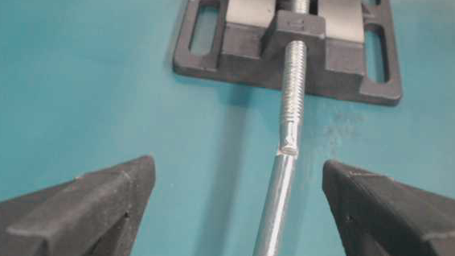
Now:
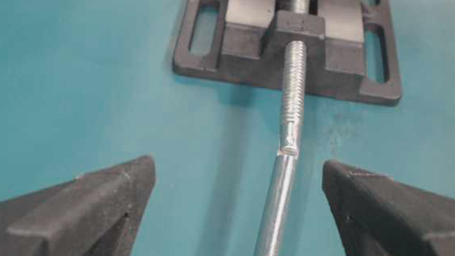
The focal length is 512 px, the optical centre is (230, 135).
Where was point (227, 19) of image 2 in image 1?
[228, 19]
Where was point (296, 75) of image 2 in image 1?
[296, 75]
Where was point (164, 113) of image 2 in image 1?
[164, 113]
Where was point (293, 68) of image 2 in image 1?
[293, 67]
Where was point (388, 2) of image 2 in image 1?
[389, 1]
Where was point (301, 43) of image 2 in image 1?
[301, 42]
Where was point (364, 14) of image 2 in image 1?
[364, 14]
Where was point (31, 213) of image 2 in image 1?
on the gripper
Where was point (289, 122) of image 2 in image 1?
[289, 122]
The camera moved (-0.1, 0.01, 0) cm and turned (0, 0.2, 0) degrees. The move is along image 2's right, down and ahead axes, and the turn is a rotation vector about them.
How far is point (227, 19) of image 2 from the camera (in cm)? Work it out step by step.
In image 1: (228, 19)
Lens distortion: small
With the camera's turn undone = (228, 19) rotated by (0, -0.2, 0) degrees = (226, 19)
Shift in x = 226 - 227 = -1 px, too small to triangulate
Estimated depth ≈ 36.6 cm
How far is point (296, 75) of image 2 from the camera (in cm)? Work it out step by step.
In image 1: (296, 75)
Lens distortion: small
With the camera's turn undone = (296, 75) rotated by (0, -0.2, 0) degrees = (294, 75)
Shift in x = 294 - 296 = -2 px, too small to triangulate
Estimated depth ≈ 30.7 cm
